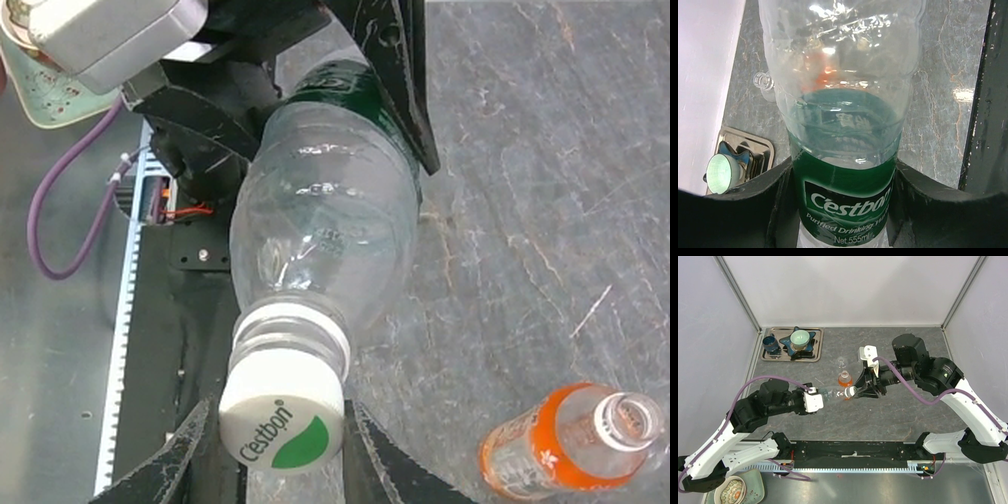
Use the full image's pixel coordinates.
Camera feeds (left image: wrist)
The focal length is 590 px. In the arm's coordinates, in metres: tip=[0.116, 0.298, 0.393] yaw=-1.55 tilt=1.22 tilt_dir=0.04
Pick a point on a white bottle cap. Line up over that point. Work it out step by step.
White bottle cap: pixel (280, 413)
Where the gripper would land: (285, 418)
Offset right in the image ~ 0.000 m
Offset up in the image ~ -0.003 m
Image right, in the arm's axes = (cos(yaw), sin(yaw)) = (cos(-1.55), sin(-1.55)) = (0.021, -1.000)
Image up, in the arm's axes = (-sin(yaw), cos(yaw)) = (1.000, 0.021)
Move = offset right * image right + offset up * image up = 0.000 * (0.021, -1.000) + (-0.003) * (1.000, 0.021) = (-0.003, 0.000) m
Target = tip + move = (0.116, 0.298) + (-0.003, 0.000) = (0.113, 0.298) m
Distance to move = sqrt((-0.003)**2 + 0.000**2) = 0.003 m
Lined up to begin with (within 0.02 m)? 0.003 < 0.02, so yes
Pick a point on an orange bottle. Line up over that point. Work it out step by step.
Orange bottle: pixel (560, 442)
Where the gripper would land: (285, 418)
Offset right in the image ~ 0.147 m
Offset up in the image ~ 0.025 m, after correcting for the viewing angle (in raw pixels, the point is below the landing spot)
Image right, in the arm's axes = (cos(yaw), sin(yaw)) = (cos(-1.55), sin(-1.55)) = (0.021, -1.000)
Image up, in the arm's axes = (-sin(yaw), cos(yaw)) = (1.000, 0.021)
Move = offset right * image right + offset up * image up = 0.147 * (0.021, -1.000) + 0.025 * (1.000, 0.021) = (0.028, -0.146) m
Target = tip + move = (0.116, 0.298) + (0.028, -0.146) = (0.144, 0.152) m
Distance to move = sqrt(0.028**2 + (-0.146)**2) = 0.149 m
Lined up to begin with (within 0.02 m)? 0.149 >= 0.02, so no
